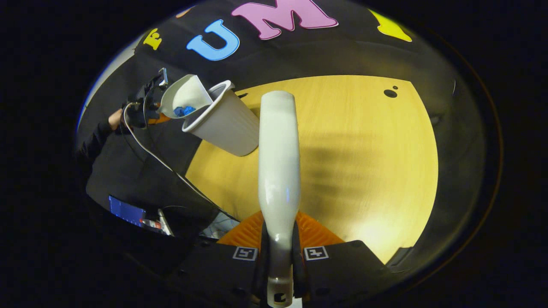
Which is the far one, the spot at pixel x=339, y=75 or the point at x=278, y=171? the spot at pixel x=339, y=75
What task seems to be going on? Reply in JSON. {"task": "pouring or transferring something blue between two pale containers", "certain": false}
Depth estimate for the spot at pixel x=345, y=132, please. roughly 14.2 inches
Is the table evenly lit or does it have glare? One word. Glare
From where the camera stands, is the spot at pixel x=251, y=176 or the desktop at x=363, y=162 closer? the desktop at x=363, y=162
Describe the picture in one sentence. A fisheye view from a gripper holding a long white object over a light wooden table, with pale cup-like containers at the left, one with something blue inside, and colourful letters on a dark surface behind.
